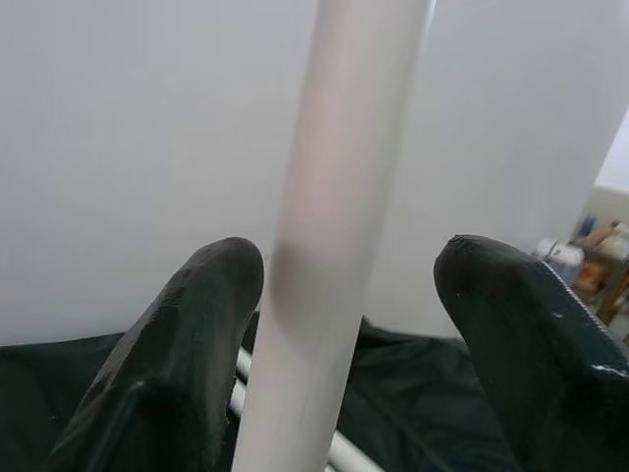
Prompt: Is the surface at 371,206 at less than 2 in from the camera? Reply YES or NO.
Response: NO

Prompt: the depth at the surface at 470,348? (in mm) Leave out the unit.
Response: 87

